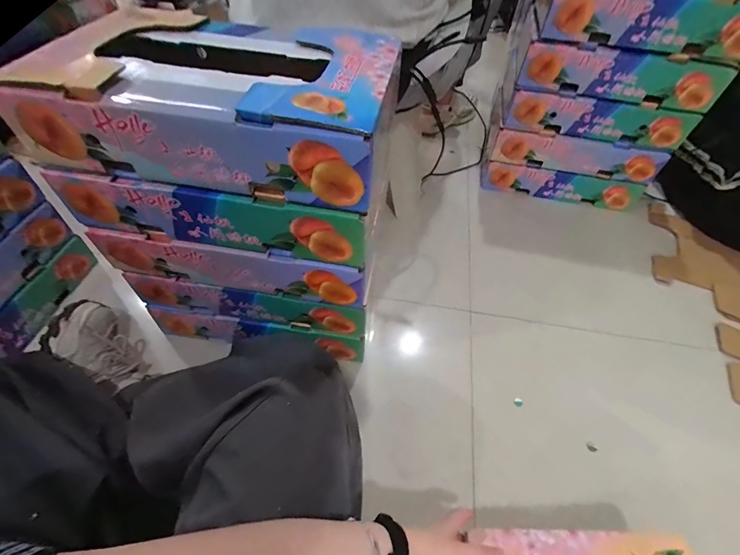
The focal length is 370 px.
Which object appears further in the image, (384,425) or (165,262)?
(384,425)

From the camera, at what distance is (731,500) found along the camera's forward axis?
62.6 cm

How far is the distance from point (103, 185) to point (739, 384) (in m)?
1.09

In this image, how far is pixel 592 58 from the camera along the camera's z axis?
0.77 metres

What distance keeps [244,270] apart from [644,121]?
0.92m

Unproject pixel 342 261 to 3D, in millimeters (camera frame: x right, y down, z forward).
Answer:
(-36, -20, 473)

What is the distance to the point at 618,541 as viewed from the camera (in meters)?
0.44

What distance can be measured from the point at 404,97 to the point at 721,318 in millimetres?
806

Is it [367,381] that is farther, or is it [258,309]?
[367,381]

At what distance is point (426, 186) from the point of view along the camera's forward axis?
1051mm

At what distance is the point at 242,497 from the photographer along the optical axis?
0.40 meters

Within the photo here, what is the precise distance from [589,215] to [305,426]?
941 millimetres

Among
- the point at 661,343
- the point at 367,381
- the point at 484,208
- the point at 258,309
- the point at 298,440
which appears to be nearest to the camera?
the point at 298,440

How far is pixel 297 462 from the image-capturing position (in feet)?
1.33

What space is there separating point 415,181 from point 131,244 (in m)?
0.65

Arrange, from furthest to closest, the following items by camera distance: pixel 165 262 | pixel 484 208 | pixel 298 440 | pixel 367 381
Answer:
pixel 484 208 > pixel 367 381 > pixel 165 262 > pixel 298 440

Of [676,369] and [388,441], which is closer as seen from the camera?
[388,441]

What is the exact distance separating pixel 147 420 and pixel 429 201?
2.714 ft

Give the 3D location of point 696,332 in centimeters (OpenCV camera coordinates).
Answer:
(67.6, 11.3, 77.7)

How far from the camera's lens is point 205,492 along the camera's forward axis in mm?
397

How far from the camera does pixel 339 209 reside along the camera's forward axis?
410 mm

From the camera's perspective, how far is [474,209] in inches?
39.03

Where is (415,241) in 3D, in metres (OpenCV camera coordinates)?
(0.112, -0.089, 0.910)
